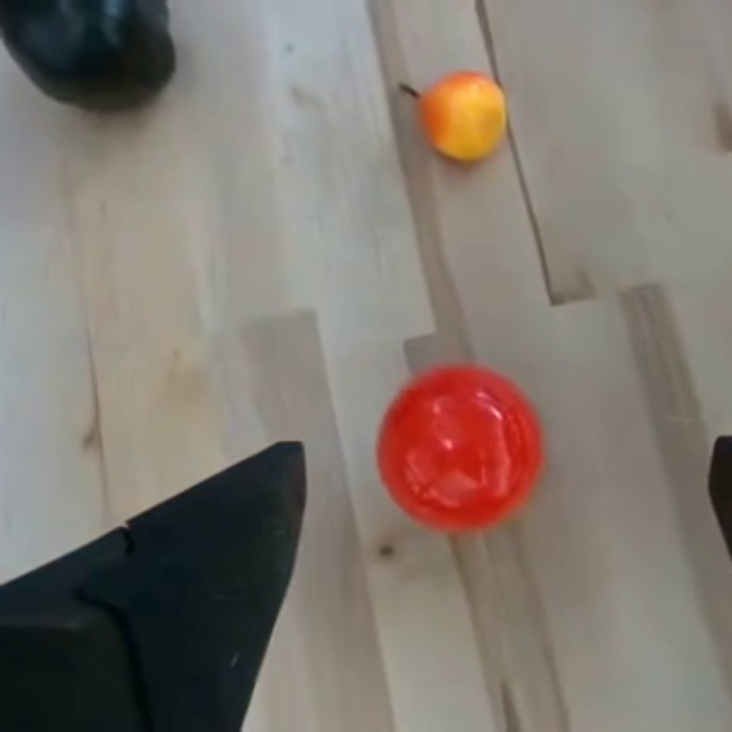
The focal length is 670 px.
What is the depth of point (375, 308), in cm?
25.1
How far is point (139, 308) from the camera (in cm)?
25.4
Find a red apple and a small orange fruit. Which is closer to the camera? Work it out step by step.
Red apple: at (460, 446), depth ≈ 20.6 cm
Small orange fruit: at (464, 116), depth ≈ 23.6 cm
Comparison: 20.6 < 23.6
Closer to the camera: red apple
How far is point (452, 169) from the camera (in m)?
0.26
